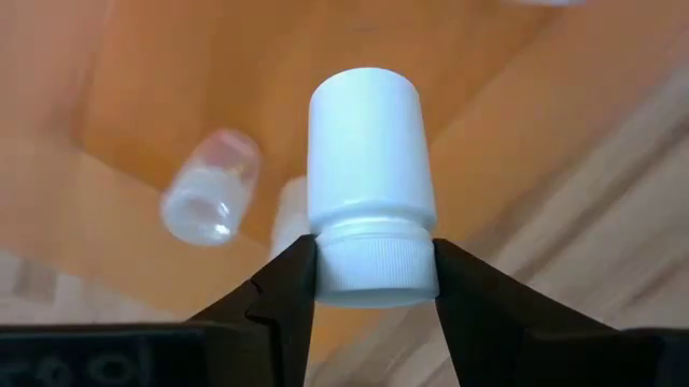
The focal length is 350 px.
Lateral offset direction of the tray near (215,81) relative to the TCP: left or right?
Answer:
left
What lateral and vertical jog brings the TCP onto the line toward the white pill bottle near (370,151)? Use inches.
Answer:
left by 0.1 in, up by 1.3 in
In its own camera frame, must the tool tip rise or drop to point straight at the tray?
Answer:
up
